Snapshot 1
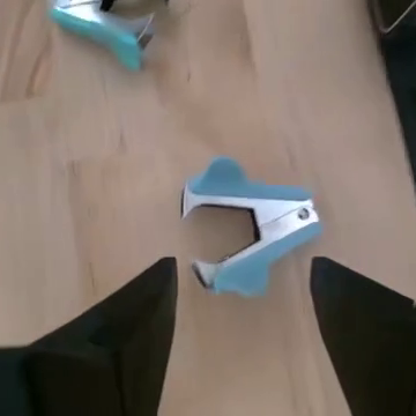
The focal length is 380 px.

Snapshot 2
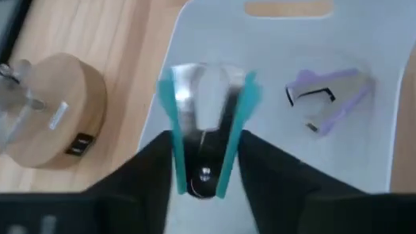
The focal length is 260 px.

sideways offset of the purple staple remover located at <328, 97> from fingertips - Right: 4 inches.
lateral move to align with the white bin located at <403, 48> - Right: 4 inches.
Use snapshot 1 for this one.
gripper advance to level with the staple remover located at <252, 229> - 2 inches.
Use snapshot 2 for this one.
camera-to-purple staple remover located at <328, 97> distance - 8 inches.
